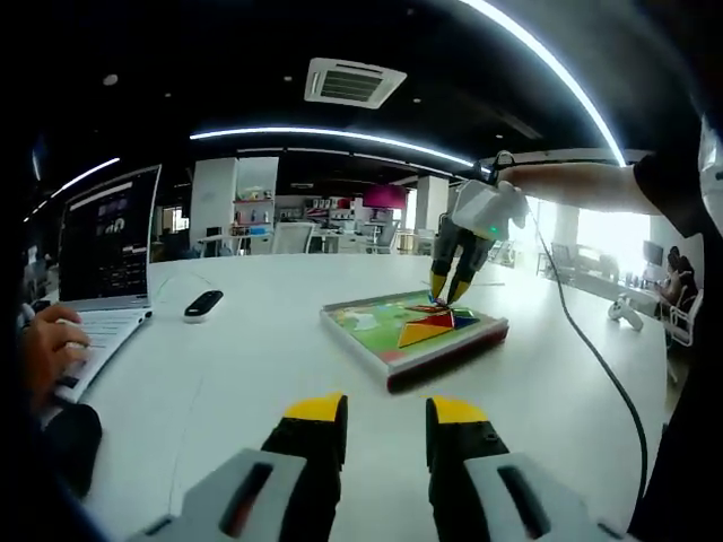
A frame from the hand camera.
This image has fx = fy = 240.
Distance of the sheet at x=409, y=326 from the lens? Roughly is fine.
30 centimeters.

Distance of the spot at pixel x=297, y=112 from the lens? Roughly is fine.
255 centimeters.

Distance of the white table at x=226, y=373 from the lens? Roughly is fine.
20 centimeters.

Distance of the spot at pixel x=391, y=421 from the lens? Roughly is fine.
17 centimeters.

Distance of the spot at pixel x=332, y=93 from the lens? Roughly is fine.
195 centimeters.

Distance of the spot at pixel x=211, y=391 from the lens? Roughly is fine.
16 centimeters.

